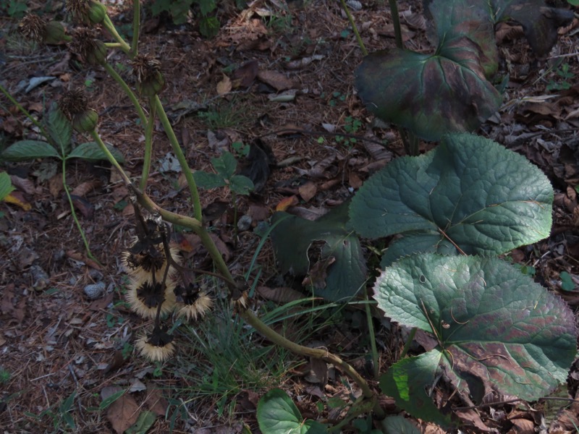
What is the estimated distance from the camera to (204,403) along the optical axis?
1.98 metres

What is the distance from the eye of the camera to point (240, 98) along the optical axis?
2973 mm

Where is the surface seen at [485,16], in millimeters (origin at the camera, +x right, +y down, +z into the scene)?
(815, -833, 2082)

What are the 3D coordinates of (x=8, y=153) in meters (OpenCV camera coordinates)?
(-1.50, -0.34, 2.68)

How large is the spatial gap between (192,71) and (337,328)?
189 centimetres

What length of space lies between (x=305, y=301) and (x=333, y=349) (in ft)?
0.74

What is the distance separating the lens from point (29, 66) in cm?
321

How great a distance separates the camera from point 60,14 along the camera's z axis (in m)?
3.39

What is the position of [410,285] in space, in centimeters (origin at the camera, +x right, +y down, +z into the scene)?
(35, 20, 147)

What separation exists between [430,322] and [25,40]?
3204 millimetres

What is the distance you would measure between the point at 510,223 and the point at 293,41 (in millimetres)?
2037

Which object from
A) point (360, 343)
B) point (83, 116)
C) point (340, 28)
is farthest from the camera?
point (340, 28)

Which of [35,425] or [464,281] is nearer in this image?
[464,281]

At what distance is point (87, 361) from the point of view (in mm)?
2135

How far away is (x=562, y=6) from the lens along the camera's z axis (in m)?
2.96

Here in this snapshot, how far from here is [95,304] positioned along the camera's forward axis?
2299 mm

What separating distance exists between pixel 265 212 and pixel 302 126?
2.06ft

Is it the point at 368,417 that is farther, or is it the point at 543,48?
the point at 543,48

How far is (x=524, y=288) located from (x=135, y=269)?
43.5 inches

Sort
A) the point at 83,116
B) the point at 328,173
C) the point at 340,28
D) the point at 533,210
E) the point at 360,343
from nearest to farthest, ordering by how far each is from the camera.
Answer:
1. the point at 83,116
2. the point at 533,210
3. the point at 360,343
4. the point at 328,173
5. the point at 340,28

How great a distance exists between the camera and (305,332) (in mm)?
2135

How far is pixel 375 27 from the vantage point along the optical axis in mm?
3234
